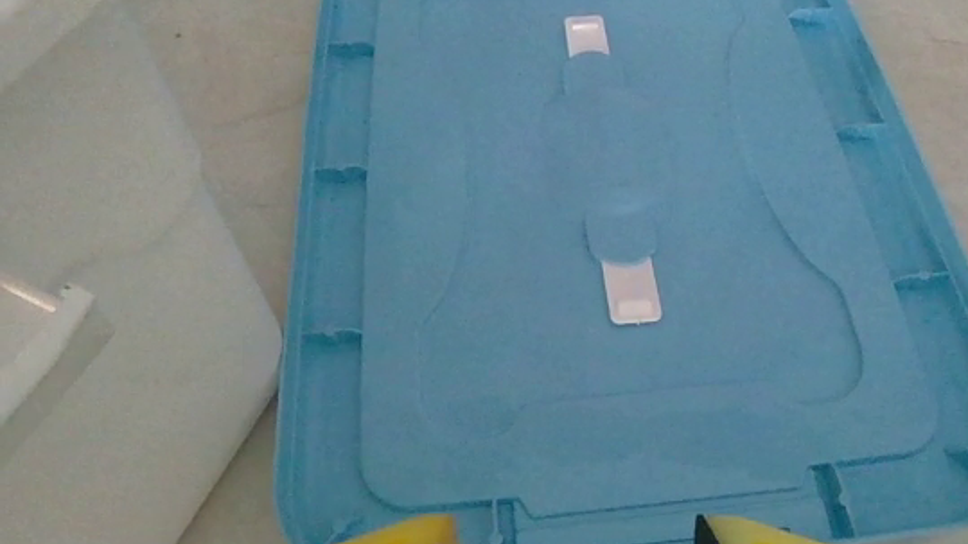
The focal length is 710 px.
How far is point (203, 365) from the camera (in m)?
0.192
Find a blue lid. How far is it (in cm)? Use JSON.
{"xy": [600, 112], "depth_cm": 30.8}
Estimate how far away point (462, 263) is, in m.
0.269
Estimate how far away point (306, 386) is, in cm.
24.1
